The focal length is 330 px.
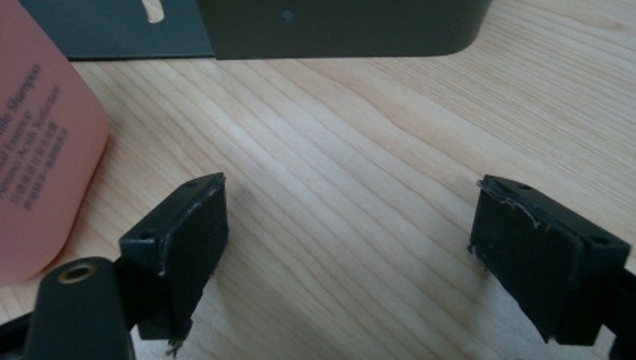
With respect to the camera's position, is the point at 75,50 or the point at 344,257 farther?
the point at 75,50

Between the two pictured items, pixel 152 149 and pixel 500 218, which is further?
pixel 152 149

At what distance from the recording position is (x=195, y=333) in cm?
8.9

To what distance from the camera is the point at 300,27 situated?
12.6cm

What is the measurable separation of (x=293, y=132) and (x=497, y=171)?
7.4 cm

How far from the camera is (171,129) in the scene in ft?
0.40

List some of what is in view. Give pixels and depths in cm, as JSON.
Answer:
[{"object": "pink bottle", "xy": [38, 150], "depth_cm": 8.5}]

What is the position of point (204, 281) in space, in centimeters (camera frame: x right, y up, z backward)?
(-2.7, -2.4, -7.7)

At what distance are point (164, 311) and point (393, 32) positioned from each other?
12.2 centimetres

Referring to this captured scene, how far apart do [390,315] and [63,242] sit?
0.324 ft

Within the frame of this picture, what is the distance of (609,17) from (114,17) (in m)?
0.23

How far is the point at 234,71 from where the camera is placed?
0.446 feet

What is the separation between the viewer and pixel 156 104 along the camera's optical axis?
0.419 ft

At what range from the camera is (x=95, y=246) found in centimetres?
10.1

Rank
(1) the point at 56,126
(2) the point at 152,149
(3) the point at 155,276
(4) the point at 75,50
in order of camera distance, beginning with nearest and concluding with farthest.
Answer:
1. (3) the point at 155,276
2. (1) the point at 56,126
3. (2) the point at 152,149
4. (4) the point at 75,50

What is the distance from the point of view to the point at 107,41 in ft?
0.47

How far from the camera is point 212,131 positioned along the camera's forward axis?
12.2 cm

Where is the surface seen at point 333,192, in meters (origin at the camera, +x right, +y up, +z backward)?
(0.005, -0.004, -0.110)
